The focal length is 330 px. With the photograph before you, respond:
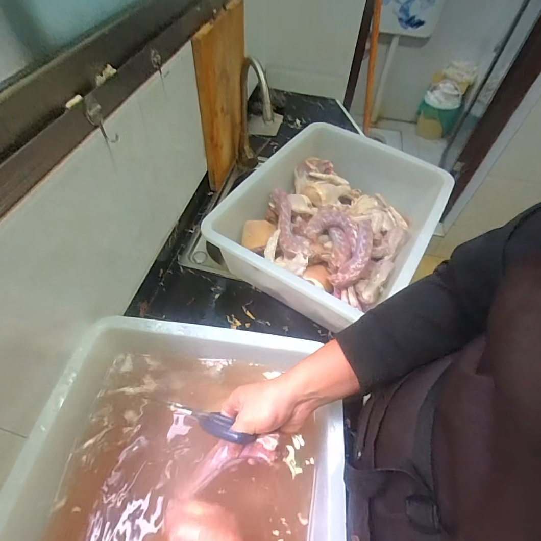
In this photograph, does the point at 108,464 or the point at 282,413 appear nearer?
the point at 282,413

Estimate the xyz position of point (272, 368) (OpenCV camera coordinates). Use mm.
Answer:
(4, 156, 529)

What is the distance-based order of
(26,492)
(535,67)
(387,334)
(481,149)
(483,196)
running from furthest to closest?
(483,196) > (481,149) > (535,67) > (26,492) > (387,334)

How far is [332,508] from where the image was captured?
0.389 metres

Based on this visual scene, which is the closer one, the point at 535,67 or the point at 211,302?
the point at 211,302

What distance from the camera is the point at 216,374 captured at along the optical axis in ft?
1.761

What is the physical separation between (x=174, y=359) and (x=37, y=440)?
0.657 feet

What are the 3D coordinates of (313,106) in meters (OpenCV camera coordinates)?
(0.157, -0.595, 1.206)

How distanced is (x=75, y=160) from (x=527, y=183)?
1469 mm

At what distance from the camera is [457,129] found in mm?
1514

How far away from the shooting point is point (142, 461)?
455mm

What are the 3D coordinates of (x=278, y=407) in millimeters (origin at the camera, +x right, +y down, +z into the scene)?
(10, 156, 377)

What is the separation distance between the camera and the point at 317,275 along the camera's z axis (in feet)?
2.144

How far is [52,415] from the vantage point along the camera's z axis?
457 millimetres

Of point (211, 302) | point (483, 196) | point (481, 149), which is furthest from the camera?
point (483, 196)

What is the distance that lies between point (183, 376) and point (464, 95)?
67.73 inches

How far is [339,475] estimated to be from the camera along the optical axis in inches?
15.35

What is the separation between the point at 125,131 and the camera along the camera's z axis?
48.4cm

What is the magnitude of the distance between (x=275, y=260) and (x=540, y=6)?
3.564 feet

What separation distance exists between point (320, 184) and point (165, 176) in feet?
1.187

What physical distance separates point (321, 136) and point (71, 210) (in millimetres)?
609

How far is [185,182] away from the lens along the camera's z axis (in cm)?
73.5

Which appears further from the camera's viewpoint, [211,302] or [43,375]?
[211,302]
